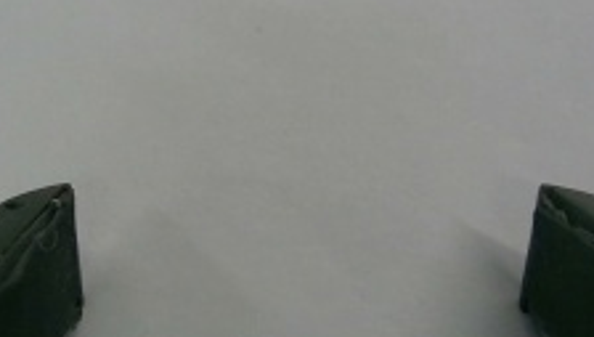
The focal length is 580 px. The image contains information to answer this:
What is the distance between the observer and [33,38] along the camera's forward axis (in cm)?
13.0

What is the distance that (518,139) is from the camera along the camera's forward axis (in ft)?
0.413

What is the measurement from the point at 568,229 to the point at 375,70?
6.2 cm

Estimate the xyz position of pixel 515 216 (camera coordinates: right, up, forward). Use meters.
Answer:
(0.043, -0.010, 0.117)

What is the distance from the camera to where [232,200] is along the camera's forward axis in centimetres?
11.3

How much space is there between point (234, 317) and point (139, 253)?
2.2 cm

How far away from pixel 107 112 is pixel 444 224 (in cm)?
7.3

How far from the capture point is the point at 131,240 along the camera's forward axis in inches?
4.23

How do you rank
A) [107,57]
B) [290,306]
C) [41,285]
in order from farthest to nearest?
[107,57] → [290,306] → [41,285]

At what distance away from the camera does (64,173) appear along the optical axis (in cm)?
11.3

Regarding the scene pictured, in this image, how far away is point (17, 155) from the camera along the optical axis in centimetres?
11.4

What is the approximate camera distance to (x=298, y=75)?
5.12 inches

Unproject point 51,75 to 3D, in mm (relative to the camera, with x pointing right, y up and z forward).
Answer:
(-55, 21, 125)

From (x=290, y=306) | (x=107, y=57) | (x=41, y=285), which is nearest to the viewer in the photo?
(x=41, y=285)

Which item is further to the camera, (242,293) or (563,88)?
(563,88)

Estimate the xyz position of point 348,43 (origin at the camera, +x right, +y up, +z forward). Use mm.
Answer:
(12, 29, 136)

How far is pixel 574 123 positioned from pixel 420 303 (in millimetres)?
56

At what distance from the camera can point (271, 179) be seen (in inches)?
4.58

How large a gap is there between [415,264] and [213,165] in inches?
1.72

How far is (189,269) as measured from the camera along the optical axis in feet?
0.347

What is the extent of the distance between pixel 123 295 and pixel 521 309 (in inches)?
2.84

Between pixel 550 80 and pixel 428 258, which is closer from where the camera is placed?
pixel 428 258

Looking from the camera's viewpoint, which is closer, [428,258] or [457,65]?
[428,258]
